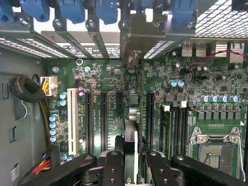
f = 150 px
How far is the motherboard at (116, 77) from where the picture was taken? Roughly 0.206 meters.
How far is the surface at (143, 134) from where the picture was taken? Roughly 0.209 meters.
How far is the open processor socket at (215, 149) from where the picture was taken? Roughly 0.215 meters.
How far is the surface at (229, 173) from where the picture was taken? Roughly 0.218 meters.
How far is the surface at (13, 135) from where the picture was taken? Roughly 0.149 meters.
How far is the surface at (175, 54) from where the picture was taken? Roughly 0.197 meters.
